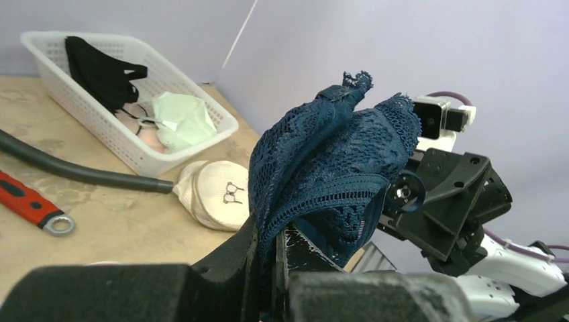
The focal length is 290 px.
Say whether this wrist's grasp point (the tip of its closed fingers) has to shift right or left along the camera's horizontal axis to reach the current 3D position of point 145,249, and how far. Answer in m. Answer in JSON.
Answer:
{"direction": "left", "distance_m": 0.217}

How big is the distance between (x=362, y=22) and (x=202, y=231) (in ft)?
2.01

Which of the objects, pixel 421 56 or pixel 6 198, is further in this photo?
pixel 421 56

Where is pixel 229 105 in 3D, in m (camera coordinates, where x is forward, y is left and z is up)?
(0.935, 0.191, 0.188)

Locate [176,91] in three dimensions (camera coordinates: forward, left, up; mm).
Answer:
(688, 270, 173)

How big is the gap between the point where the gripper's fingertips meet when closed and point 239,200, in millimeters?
463

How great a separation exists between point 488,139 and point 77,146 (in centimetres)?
81.5

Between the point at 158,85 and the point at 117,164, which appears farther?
the point at 158,85

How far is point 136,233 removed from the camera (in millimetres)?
460

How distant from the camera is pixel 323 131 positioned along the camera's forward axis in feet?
0.40

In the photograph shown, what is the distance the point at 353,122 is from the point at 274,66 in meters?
0.79

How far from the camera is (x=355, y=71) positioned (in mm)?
741

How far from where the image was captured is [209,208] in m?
0.54

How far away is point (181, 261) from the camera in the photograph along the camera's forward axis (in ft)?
1.55

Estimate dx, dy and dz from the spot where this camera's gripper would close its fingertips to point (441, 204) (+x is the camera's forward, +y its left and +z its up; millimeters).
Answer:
(98, -139, -10)

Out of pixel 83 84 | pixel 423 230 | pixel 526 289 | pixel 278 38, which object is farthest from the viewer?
pixel 278 38

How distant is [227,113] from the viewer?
2.214ft

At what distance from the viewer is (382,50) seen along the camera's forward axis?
2.291ft

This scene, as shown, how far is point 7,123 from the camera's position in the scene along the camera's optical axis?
46.6cm

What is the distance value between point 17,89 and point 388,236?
88.2 cm

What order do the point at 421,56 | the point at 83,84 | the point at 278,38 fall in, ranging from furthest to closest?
the point at 278,38, the point at 421,56, the point at 83,84

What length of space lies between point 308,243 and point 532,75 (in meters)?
0.69

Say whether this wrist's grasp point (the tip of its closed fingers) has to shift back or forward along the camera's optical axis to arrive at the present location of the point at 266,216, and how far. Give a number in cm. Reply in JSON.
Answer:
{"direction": "back", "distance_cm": 3.7}

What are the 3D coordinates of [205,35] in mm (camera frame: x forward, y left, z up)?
(819, 238, 365)

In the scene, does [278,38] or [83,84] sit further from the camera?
[278,38]

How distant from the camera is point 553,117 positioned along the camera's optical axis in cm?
55.4

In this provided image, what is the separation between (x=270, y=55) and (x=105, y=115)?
534mm
